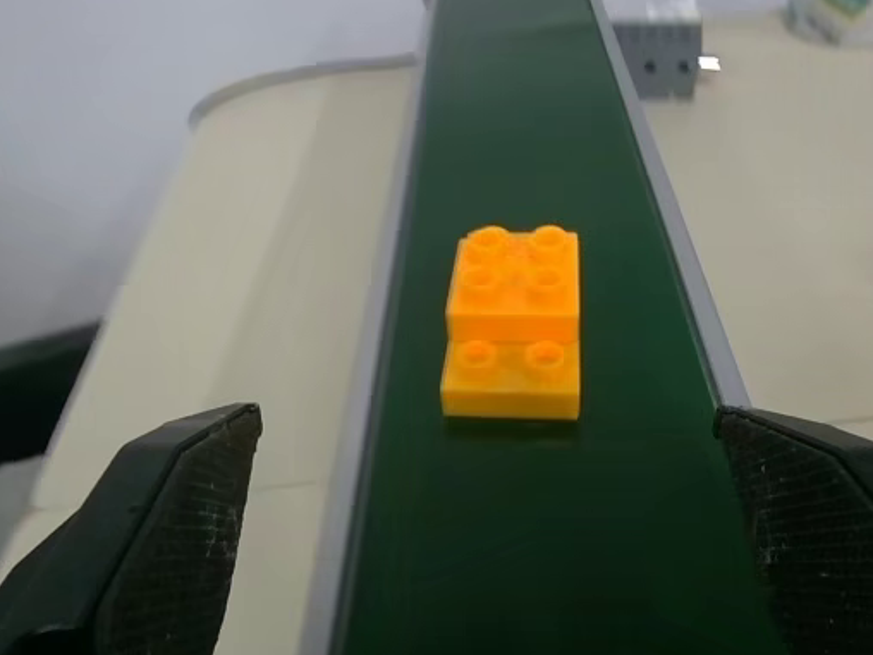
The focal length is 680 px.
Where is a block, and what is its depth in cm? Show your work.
Location: (514, 322)
Endpoints: (451, 283), (578, 283)
Span in pixels = 578 - 451 = 127 px
Real span ~ 2.8 cm
Depth = focal length * real span / span in pixels = 680 * 2.8 / 127 = 15.0 cm
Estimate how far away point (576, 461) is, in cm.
13.6
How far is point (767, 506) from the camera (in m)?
0.088
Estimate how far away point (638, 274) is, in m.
0.177
